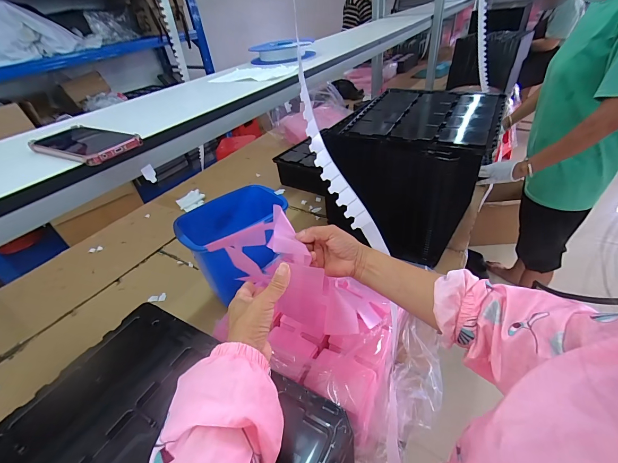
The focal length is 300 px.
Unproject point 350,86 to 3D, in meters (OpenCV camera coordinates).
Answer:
(0.284, -0.991, 2.031)

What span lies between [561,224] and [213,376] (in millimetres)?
1454

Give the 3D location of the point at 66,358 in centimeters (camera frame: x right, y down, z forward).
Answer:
(-58.7, 30.7, 71.9)

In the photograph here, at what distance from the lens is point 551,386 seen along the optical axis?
0.22 m

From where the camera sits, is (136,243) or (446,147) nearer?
(446,147)

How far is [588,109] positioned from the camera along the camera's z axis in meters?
0.94

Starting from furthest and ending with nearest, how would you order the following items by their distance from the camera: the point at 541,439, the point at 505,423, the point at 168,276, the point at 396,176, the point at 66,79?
the point at 66,79 → the point at 168,276 → the point at 396,176 → the point at 505,423 → the point at 541,439

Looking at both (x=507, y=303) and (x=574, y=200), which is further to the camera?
(x=574, y=200)

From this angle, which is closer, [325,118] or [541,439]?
[541,439]

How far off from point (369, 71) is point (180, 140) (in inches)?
84.88

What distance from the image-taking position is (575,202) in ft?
3.37

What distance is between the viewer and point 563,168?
3.311 feet

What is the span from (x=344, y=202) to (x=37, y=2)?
8.795 feet

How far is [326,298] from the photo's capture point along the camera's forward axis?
457mm

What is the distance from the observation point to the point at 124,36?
7.046 feet

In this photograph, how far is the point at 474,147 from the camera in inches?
24.26

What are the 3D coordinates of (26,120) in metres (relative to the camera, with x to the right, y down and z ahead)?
(-1.668, -0.658, 1.759)

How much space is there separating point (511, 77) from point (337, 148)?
6.192ft

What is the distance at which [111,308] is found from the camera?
0.83 meters

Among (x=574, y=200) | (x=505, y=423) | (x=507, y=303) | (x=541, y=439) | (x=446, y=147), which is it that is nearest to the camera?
(x=541, y=439)

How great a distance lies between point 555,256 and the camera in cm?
120.1

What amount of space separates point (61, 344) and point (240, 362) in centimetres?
76.6

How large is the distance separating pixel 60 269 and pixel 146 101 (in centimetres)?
67.2
